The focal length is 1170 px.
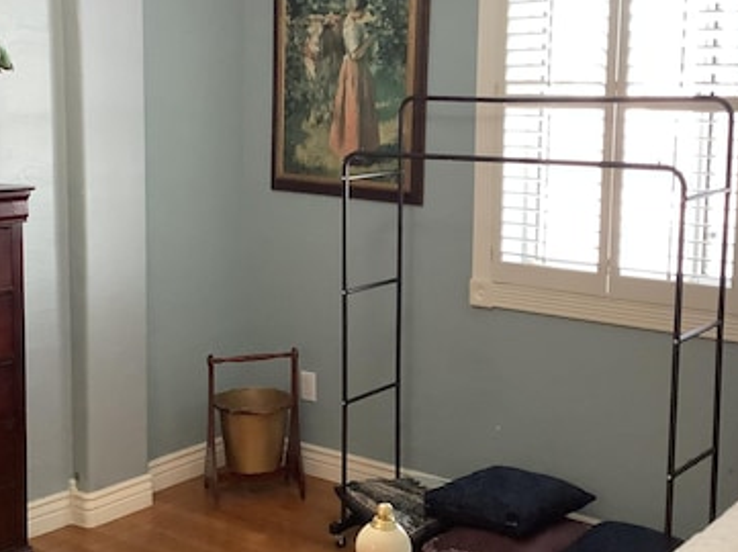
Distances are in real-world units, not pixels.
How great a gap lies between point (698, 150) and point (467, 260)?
882 mm

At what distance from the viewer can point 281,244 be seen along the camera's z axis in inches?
179

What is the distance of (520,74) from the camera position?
3.85 meters

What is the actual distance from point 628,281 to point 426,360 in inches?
32.9

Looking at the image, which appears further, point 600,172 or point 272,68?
point 272,68

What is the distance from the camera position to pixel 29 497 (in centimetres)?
388

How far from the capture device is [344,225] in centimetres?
385

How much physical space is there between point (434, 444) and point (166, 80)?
1641 millimetres

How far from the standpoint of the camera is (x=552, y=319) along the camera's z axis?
390 centimetres

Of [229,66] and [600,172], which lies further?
[229,66]

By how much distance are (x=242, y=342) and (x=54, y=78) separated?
4.58 ft

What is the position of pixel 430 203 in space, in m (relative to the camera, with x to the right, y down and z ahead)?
(0.21, -0.26, 4.12)

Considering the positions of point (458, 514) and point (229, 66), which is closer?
point (458, 514)

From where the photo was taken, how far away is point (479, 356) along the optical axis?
4.09 meters

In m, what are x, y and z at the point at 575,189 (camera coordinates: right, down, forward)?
(0.66, -0.28, 3.80)

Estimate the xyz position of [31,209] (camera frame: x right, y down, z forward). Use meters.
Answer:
(-1.11, -0.22, 3.76)

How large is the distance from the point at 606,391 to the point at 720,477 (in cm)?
43

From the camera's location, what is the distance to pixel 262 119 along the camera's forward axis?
4.51 metres

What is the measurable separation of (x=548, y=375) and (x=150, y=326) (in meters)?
1.46

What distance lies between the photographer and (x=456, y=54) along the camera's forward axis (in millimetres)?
3981

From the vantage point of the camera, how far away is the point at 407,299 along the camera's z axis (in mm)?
4221
